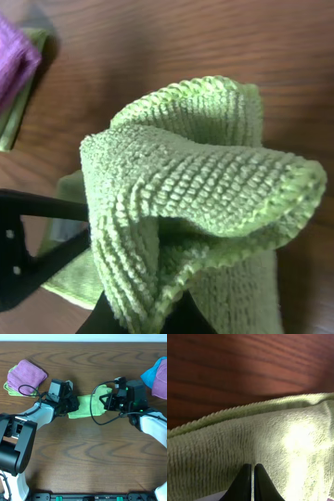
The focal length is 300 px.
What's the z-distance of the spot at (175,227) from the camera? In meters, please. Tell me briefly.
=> Roughly 0.081 m from the viewpoint.
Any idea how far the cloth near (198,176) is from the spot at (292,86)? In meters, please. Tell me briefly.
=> About 0.117 m, straight-line.
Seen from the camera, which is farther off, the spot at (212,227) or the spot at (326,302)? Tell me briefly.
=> The spot at (326,302) sits farther back.
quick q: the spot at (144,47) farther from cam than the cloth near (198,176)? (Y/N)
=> Y
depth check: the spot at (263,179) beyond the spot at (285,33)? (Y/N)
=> N
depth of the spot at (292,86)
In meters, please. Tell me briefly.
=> I'd estimate 0.163 m.
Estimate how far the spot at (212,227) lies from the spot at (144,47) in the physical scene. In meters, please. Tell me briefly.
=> My estimate is 0.198 m.
